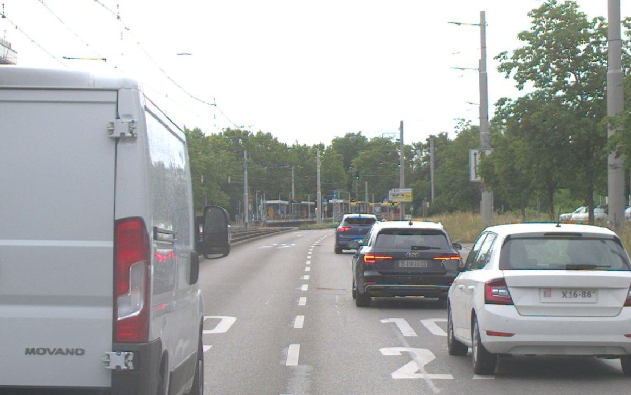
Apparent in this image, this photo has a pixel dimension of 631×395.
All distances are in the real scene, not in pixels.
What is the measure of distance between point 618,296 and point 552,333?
675 millimetres

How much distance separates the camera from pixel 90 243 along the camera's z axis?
8.26 m

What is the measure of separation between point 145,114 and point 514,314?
337 inches

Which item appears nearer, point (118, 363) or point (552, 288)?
point (118, 363)

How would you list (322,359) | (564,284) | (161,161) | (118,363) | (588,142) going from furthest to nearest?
(588,142), (322,359), (564,284), (161,161), (118,363)

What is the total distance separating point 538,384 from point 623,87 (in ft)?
117

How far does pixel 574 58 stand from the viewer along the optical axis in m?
54.6

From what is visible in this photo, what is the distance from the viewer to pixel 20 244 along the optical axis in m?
8.25

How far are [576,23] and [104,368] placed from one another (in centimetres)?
4822

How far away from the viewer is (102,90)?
829cm

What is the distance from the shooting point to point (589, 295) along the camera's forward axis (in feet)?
54.4

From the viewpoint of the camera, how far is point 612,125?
178ft

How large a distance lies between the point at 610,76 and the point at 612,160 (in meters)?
2.41

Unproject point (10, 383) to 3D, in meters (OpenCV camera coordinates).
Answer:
(-1.36, 0.82, 8.23)

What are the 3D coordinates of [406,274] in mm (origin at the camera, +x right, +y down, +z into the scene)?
(1450, 1215, 29452)

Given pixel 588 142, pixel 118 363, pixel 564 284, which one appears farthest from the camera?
pixel 588 142

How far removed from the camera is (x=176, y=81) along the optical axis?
824 cm

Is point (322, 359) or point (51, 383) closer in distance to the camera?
point (51, 383)

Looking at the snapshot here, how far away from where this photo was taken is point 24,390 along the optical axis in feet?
27.0

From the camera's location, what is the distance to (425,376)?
16.7 m

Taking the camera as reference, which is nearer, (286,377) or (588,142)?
(286,377)

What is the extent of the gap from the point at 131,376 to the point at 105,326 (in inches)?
10.4

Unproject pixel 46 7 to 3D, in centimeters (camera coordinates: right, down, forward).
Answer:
(-120, -84, 825)
